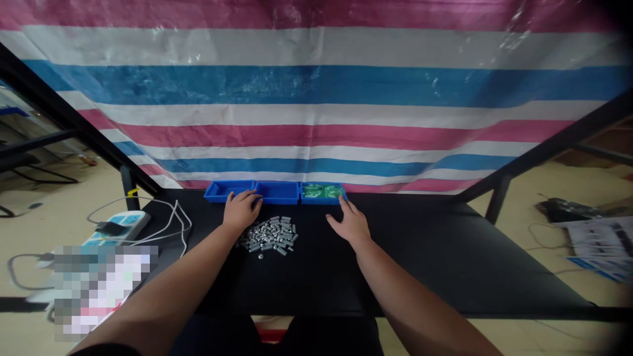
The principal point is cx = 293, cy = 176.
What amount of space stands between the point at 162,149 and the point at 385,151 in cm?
59.7

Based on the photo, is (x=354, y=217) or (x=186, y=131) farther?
(x=354, y=217)

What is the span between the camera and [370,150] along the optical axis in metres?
0.415

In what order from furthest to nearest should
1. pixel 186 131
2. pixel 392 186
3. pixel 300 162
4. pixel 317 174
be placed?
pixel 392 186 > pixel 317 174 > pixel 300 162 > pixel 186 131

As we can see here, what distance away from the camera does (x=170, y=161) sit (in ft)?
1.538

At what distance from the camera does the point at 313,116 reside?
0.338m

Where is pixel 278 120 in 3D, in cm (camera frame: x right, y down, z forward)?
(-3.2, -16.5, 34.0)

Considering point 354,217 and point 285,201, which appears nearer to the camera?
point 354,217

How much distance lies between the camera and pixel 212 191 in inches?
20.99

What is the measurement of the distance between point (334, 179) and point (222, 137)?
1.229 feet

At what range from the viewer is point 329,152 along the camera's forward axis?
1.404 ft

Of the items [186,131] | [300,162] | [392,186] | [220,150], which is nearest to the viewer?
[186,131]

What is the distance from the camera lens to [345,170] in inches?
19.38

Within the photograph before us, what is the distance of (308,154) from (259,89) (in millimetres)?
221

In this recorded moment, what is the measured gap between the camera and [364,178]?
0.525 m

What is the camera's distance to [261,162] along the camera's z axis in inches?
18.46

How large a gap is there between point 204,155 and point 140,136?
0.472ft

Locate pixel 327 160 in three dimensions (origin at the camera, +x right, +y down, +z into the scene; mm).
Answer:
(103, -66, 458)

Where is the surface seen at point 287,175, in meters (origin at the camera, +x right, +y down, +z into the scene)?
(-0.019, -0.009, 0.520)

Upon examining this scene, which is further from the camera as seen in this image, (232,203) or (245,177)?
(245,177)

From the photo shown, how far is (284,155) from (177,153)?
0.297 m

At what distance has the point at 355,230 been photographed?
1.282 ft

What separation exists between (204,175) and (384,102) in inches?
22.20
